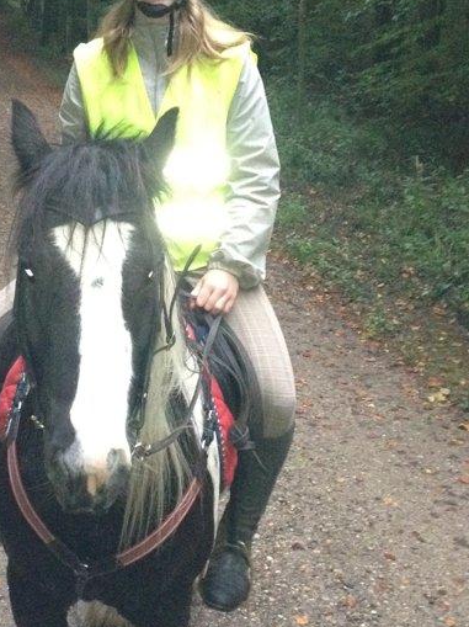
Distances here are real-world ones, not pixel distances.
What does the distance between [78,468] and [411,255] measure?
840 centimetres

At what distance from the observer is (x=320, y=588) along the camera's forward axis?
15.7ft

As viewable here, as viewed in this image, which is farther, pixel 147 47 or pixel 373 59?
pixel 373 59

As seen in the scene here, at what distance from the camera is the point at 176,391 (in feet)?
8.76

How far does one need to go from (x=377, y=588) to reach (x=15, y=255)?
124 inches

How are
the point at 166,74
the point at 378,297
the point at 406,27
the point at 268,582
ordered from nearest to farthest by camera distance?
the point at 166,74, the point at 268,582, the point at 378,297, the point at 406,27

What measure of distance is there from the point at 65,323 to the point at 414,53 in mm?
13994

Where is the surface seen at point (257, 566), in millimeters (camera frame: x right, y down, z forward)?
(125, 1393, 4890)

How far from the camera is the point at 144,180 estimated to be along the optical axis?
2.36 meters

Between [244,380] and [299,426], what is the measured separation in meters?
3.45

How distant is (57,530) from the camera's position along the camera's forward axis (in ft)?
8.57

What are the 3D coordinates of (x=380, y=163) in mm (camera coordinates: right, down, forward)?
(2213, -2285, 13650)

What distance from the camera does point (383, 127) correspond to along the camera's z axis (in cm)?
1490

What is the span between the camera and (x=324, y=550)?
16.9ft

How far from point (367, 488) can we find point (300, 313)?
3.43m

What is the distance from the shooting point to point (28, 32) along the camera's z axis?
38.5m

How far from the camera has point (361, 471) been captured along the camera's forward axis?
6.17 m

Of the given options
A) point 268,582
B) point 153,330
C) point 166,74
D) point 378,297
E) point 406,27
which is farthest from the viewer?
point 406,27

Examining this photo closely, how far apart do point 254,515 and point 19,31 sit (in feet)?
131

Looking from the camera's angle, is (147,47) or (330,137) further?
(330,137)

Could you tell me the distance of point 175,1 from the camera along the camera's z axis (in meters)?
3.21

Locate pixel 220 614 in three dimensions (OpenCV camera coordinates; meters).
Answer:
(-0.07, 1.53, 4.49)
